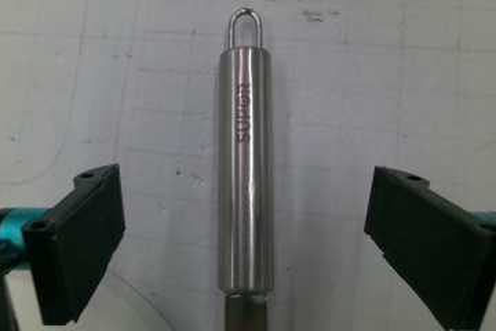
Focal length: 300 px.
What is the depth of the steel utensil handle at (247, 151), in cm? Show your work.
True size ≈ 2.1 cm
Edges: (221, 151), (270, 151)
Size in pixels = 270 - 221 = 49 px
Depth = focal length · true size / size in pixels = 300 · 2.1 / 49 = 12.9 cm
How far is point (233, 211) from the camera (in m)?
0.119
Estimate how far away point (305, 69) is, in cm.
13.7
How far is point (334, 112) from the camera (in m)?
0.134
